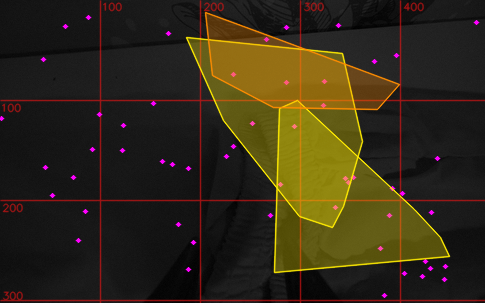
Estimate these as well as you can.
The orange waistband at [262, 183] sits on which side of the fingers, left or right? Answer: right
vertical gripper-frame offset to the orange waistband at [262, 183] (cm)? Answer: 0.9 up
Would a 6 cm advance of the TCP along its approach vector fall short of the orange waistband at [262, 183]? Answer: no
